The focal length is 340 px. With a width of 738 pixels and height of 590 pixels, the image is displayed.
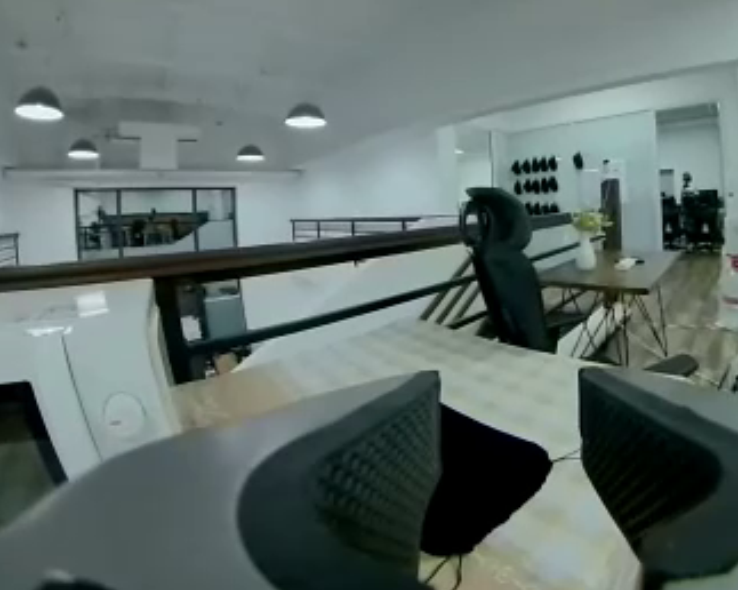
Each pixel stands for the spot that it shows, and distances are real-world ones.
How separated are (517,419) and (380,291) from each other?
7.867ft

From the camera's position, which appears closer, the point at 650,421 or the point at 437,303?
the point at 650,421

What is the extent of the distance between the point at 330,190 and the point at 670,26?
5759 mm

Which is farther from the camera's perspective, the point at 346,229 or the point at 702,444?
the point at 346,229

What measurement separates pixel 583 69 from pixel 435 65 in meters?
1.92

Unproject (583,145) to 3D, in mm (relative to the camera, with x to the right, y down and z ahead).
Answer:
(2894, -2040, 3819)

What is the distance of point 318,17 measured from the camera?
3.33m

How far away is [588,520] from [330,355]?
684mm

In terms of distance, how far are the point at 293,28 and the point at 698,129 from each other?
5.46 m

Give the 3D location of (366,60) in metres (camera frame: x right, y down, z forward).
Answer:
(-0.255, -3.259, 4.354)

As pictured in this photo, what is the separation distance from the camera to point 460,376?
709mm

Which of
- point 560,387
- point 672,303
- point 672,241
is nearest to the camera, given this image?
point 560,387

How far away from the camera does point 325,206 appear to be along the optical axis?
6.51m

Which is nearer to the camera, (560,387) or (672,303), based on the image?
(560,387)

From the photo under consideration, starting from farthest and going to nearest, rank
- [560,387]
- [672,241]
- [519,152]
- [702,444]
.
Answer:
[519,152] > [672,241] > [560,387] > [702,444]

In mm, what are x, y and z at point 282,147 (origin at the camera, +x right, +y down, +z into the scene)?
(-1731, -2606, 6325)

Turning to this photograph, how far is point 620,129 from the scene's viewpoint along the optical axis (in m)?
3.33

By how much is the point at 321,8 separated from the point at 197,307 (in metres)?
6.04

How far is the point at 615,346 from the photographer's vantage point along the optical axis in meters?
2.03

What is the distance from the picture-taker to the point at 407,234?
4.001 ft

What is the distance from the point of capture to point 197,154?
6099 millimetres

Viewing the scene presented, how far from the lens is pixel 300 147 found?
6.02 meters

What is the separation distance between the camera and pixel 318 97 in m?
5.33
